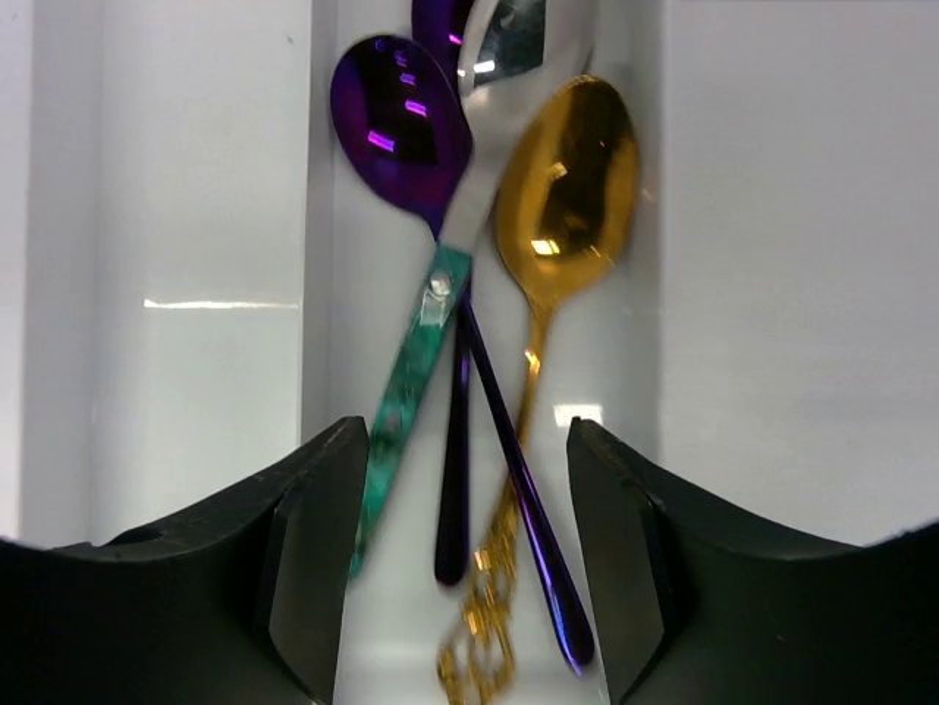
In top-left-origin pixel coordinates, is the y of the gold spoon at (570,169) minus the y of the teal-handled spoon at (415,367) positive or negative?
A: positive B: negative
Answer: B
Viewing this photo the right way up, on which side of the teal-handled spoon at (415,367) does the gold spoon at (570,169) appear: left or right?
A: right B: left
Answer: A
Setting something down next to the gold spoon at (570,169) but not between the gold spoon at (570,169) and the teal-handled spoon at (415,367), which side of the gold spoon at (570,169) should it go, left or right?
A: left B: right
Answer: B
